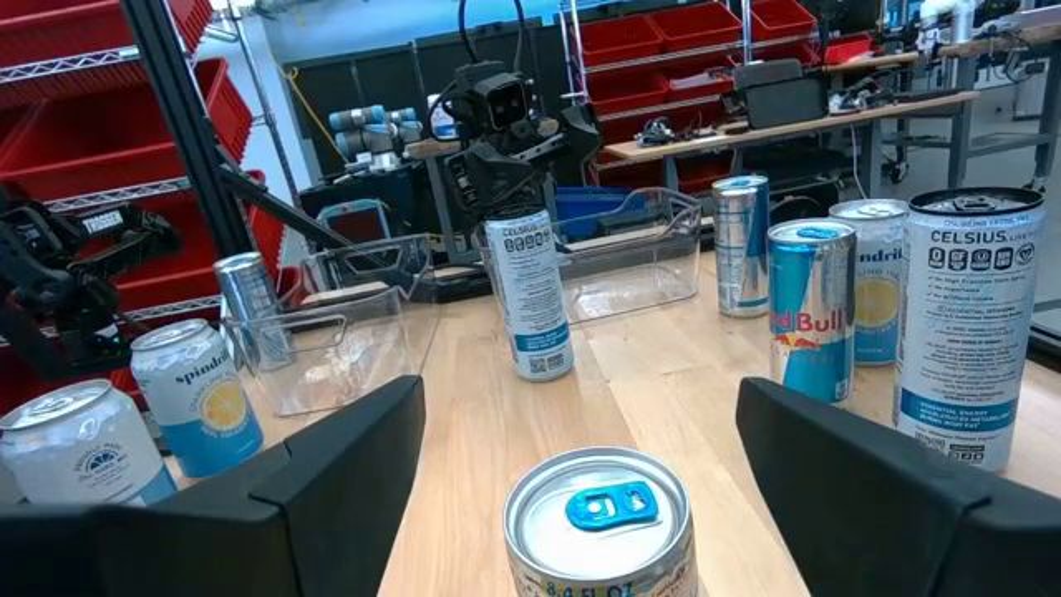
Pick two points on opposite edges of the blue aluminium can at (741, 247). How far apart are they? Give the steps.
True span: about 14.2 cm
Edges: (741, 176), (741, 317)
Span in pixels = 317 - 176 = 141 px
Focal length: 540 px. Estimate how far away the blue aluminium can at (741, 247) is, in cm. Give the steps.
Depth = focal length * true span / span in pixels = 540 * 14.2 / 141 = 54.4 cm
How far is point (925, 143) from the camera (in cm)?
345.9
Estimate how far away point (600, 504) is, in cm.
19.6
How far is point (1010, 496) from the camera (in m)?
0.061
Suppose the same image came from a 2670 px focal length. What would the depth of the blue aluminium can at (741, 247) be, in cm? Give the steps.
Depth = focal length * true span / span in pixels = 2670 * 14.2 / 141 = 268.9 cm
